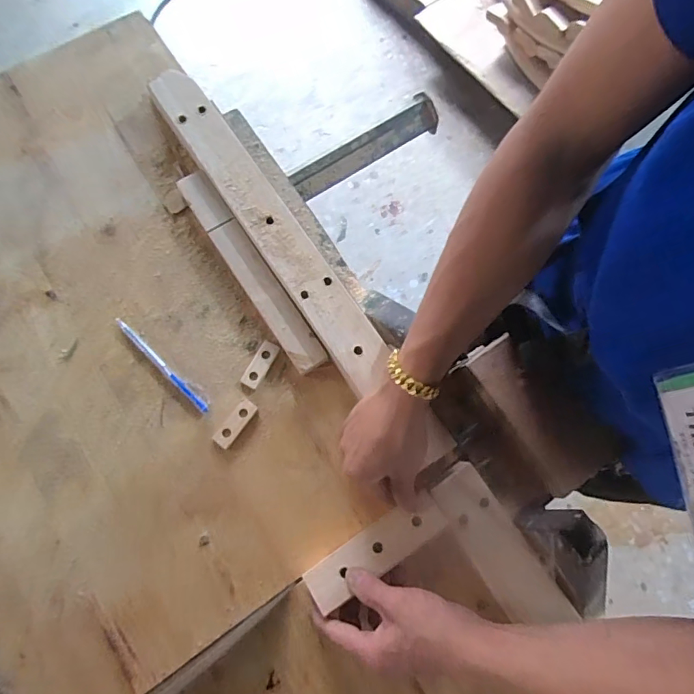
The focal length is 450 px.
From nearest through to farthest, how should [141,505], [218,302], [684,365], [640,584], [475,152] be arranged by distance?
[684,365] < [141,505] < [218,302] < [640,584] < [475,152]

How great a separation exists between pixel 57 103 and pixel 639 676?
77.0cm

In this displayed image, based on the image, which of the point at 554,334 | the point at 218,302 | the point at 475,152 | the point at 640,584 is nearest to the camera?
the point at 554,334

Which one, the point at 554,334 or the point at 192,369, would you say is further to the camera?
the point at 192,369

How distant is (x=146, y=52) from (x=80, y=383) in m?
0.420

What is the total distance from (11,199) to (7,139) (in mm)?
84

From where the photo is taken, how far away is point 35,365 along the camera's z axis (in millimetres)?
469

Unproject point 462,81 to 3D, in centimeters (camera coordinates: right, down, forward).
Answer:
(36.5, -83.7, 143.3)

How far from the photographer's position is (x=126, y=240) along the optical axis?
0.508 metres

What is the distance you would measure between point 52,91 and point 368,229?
0.899 meters

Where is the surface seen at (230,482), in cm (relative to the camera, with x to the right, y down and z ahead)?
(-11.6, 13.5, 45.2)

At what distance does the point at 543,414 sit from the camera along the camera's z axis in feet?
1.426

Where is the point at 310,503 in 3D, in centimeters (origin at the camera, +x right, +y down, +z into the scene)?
(-3.7, 15.6, 45.4)

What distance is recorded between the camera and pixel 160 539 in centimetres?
43.7

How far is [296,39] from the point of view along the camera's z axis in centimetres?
142.1

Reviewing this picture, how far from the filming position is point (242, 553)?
1.439ft

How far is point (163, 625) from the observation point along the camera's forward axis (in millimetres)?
420

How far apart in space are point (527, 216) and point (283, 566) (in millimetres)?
374

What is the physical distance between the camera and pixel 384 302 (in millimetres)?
490

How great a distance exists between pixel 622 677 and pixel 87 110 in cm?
74.2

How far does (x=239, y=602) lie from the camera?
1.404 feet

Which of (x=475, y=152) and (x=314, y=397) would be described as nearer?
(x=314, y=397)

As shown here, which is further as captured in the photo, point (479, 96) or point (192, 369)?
point (479, 96)
